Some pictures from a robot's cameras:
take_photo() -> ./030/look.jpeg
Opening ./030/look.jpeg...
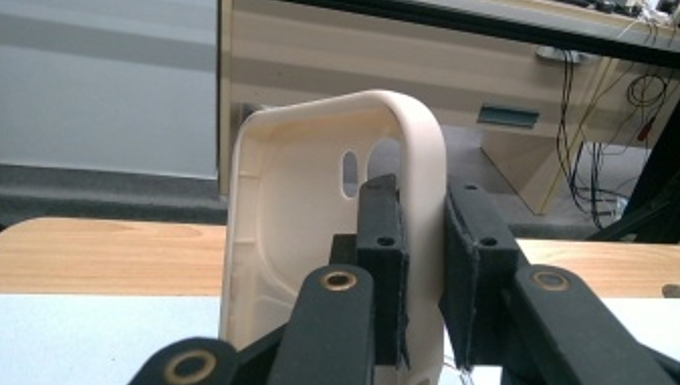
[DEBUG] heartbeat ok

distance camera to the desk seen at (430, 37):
4.1 ft
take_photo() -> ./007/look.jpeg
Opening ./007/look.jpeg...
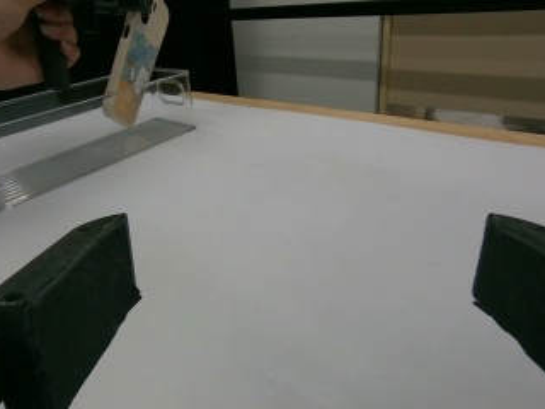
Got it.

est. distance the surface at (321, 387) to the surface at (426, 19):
4.7 ft
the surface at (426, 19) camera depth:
4.2 ft
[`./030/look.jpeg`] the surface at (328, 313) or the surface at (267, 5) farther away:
The surface at (267, 5)
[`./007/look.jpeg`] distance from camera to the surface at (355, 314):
0.7 ft
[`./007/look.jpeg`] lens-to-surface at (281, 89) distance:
5.7 ft
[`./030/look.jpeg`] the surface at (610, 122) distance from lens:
4.8 ft
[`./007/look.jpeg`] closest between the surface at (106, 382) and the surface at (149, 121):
The surface at (106, 382)
